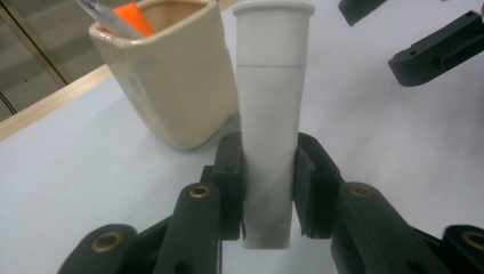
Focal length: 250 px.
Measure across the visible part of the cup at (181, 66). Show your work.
Real size ≈ 9.4 cm
Opposite edges: (125, 95), (225, 45)
Apparent size = sqrt((225 - 125)^2 + (95 - 45)^2) = 112 px
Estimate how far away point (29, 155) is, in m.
0.264
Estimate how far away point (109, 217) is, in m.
0.196
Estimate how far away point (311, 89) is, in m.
0.265
